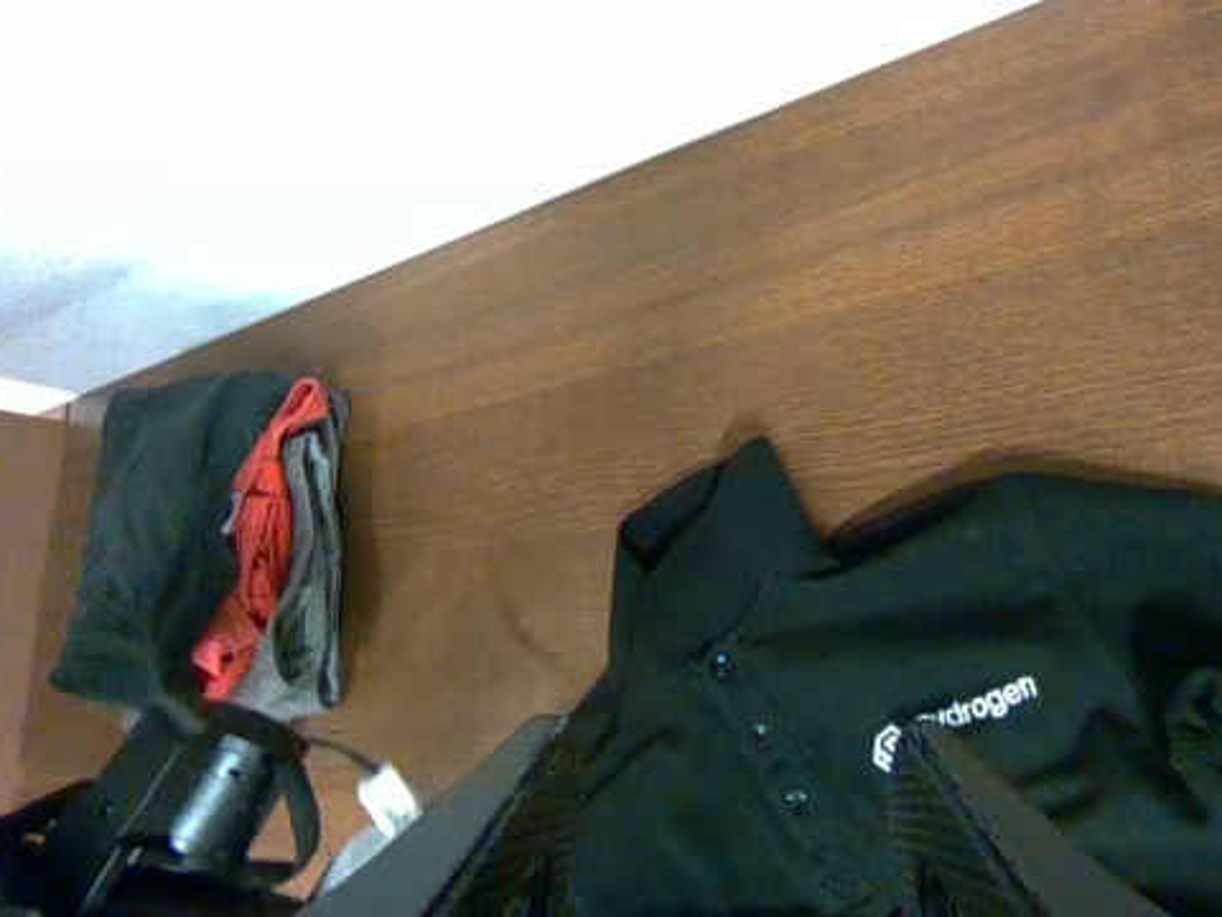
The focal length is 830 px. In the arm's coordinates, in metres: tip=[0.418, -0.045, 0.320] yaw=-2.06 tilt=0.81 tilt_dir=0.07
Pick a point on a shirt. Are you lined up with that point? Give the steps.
Shirt: pixel (1073, 635)
Spot straight below the gripper: (1087, 682)
Error right in the picture ~ -0.004 m
Error up in the picture ~ 0.020 m
Picture right, in the arm's axes = (cos(yaw), sin(yaw)) = (cos(-2.06), sin(-2.06)) = (-0.470, -0.883)
Picture up, in the arm's axes = (-sin(yaw), cos(yaw)) = (0.883, -0.470)
Move = error right * picture right + error up * picture up = -0.004 * (-0.470, -0.883) + 0.020 * (0.883, -0.470) = (0.020, -0.006) m
New position = tip + move = (0.418, -0.045) + (0.020, -0.006) = (0.438, -0.051) m
Distance to move = sqrt(0.020**2 + (-0.006)**2) = 0.021 m
Lined up (within 0.02 m)? 0.021 >= 0.02, so no
